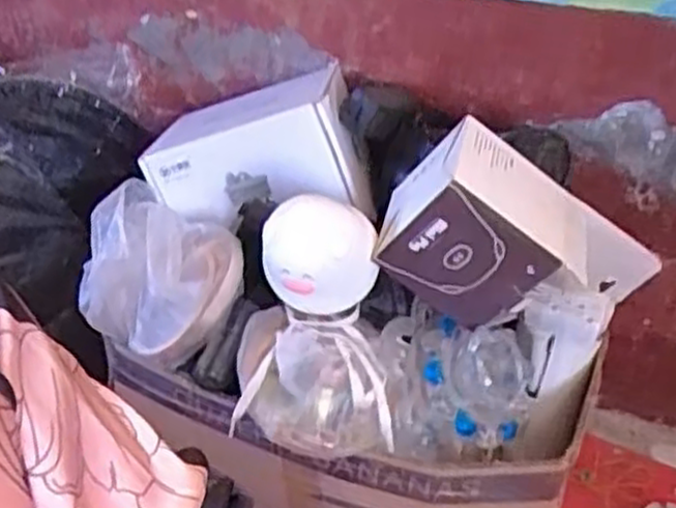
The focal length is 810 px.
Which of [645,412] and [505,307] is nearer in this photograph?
[505,307]

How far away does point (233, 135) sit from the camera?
81.2 cm

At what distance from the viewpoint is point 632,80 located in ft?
2.620

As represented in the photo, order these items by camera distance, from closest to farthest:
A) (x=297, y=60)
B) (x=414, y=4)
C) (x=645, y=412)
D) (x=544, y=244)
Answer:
(x=544, y=244), (x=414, y=4), (x=297, y=60), (x=645, y=412)

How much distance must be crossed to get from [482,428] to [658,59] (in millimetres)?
376

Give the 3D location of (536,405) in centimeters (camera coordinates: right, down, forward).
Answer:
(17.8, 13.6, 73.2)

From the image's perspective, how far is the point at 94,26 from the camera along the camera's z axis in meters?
0.974

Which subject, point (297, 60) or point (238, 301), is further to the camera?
point (297, 60)

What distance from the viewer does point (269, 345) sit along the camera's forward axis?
0.667m

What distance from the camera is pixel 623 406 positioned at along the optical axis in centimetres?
101.0

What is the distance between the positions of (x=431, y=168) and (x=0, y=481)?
1.684ft

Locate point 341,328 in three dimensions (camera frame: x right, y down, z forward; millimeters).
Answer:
(3, 63, 685)

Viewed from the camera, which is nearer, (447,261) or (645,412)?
(447,261)

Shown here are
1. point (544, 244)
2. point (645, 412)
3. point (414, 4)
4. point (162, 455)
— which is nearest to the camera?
point (162, 455)

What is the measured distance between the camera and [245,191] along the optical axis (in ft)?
2.593

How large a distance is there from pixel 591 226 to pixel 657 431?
0.412m

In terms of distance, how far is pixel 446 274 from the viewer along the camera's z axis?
2.140 ft

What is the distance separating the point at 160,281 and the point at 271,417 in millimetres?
154

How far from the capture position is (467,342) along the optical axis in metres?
0.672

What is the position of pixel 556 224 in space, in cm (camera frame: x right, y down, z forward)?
(16.9, -2.3, 63.2)

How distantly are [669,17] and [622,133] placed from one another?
125mm

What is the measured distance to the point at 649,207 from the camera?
2.744ft

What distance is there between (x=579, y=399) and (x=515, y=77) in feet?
1.050
